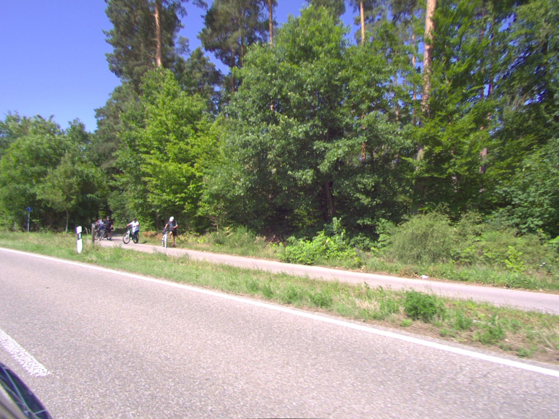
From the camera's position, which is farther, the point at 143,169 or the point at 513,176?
the point at 143,169

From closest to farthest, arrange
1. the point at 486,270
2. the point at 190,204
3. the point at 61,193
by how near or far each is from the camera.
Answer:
the point at 486,270
the point at 190,204
the point at 61,193

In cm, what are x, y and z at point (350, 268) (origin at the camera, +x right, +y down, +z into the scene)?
(247, 197, 1196)

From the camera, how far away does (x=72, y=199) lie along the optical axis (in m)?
30.0

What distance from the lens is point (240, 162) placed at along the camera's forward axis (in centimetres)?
1782

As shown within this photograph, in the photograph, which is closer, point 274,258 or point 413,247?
point 413,247

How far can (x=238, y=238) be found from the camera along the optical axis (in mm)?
17648

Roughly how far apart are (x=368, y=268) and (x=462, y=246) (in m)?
3.18

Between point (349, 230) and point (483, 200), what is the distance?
5.49 m

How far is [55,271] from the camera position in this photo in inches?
368

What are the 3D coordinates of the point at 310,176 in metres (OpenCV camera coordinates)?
(1.18, -1.22, 13.36)

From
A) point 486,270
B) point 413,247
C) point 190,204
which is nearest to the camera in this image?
point 486,270

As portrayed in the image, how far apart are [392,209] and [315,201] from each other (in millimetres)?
3488

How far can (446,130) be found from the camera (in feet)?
41.2

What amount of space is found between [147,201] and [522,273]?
2411cm

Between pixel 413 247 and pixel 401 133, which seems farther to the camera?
pixel 401 133

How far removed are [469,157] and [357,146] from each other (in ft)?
12.8

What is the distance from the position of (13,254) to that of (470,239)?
17.0 meters

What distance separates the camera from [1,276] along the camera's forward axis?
868 centimetres

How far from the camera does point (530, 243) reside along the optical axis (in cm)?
1015

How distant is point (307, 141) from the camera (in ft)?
47.2

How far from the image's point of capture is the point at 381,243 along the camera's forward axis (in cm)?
1453

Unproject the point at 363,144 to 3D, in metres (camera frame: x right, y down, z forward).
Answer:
(3.22, -2.43, 13.19)
